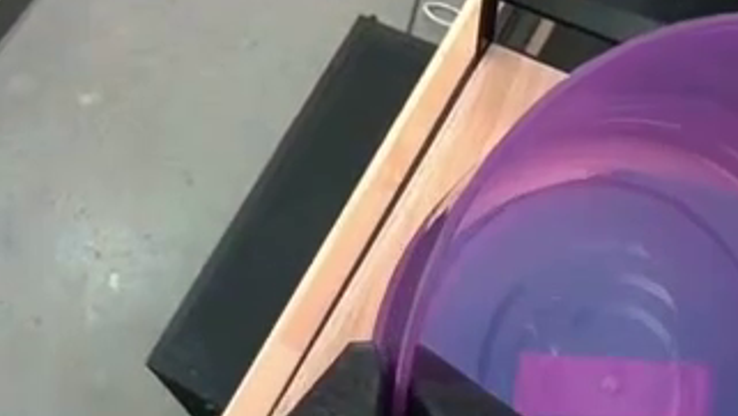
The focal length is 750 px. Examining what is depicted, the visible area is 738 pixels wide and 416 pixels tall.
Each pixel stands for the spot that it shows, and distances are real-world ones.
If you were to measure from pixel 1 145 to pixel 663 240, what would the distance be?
143.6 centimetres

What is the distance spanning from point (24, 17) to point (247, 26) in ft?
1.523

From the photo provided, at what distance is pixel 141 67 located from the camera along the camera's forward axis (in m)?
1.403

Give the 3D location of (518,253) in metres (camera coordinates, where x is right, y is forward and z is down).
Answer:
(0.028, 0.143, 0.009)

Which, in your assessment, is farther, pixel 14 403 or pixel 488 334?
pixel 14 403

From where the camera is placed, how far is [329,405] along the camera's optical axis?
81 millimetres

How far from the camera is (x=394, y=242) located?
1.214 feet

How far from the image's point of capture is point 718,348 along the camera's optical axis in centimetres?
15.1

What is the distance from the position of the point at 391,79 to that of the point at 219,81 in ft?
2.027

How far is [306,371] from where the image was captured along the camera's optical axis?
35.3cm

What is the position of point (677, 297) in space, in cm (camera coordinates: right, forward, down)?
(6.0, 15.0, 1.8)

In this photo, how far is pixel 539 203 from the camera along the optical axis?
14.3cm

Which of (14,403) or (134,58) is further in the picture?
(134,58)

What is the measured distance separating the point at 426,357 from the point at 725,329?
0.083 metres

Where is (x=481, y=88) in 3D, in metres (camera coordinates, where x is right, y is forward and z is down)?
(0.058, 0.399, -0.062)

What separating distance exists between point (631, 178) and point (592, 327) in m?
0.030

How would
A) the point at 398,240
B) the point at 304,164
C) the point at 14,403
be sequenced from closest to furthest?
the point at 398,240, the point at 304,164, the point at 14,403

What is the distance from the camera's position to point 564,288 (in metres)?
0.146

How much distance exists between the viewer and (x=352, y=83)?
85.0 cm

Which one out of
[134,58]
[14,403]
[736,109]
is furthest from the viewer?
[134,58]

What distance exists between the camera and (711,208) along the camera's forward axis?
0.148 meters

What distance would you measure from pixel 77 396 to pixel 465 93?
1.023 meters

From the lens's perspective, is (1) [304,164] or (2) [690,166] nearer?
(2) [690,166]
